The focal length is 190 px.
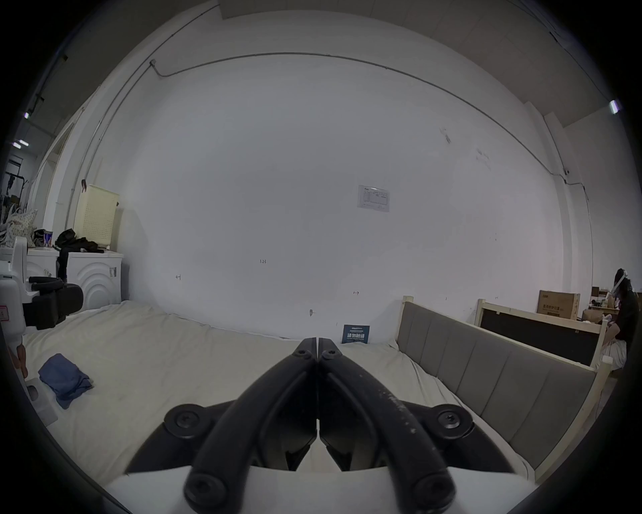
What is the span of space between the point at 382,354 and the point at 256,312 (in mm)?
806

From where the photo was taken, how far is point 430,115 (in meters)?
1.283

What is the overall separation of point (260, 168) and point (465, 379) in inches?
61.65

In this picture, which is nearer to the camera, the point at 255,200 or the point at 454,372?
the point at 454,372

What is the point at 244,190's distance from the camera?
1.156 meters

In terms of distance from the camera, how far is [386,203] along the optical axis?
1214 mm

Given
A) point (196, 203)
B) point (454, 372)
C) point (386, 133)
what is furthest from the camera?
point (386, 133)

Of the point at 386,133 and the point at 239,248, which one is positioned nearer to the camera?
the point at 239,248

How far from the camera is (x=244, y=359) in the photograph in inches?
29.39

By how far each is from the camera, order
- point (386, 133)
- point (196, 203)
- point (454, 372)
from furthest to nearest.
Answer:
point (386, 133), point (196, 203), point (454, 372)

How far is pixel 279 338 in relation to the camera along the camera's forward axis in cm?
110.1

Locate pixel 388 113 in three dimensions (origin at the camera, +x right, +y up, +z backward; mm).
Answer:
(569, 1218, -1245)

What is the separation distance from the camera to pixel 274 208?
3.824 ft

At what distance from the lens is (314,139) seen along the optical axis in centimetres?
119.5

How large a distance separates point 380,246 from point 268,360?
94.2 cm

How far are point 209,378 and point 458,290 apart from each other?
5.476 feet

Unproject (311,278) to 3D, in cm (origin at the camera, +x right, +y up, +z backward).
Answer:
(-6.3, -12.8, -116.7)

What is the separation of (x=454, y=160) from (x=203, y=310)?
2350 millimetres

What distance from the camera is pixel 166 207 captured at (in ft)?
3.647

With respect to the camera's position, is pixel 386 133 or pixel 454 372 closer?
pixel 454 372

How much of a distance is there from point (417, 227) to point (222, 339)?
142.9 cm

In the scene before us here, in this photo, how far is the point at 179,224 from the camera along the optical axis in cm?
111.8

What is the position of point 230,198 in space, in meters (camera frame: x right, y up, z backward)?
(-0.615, 0.396, -1.148)
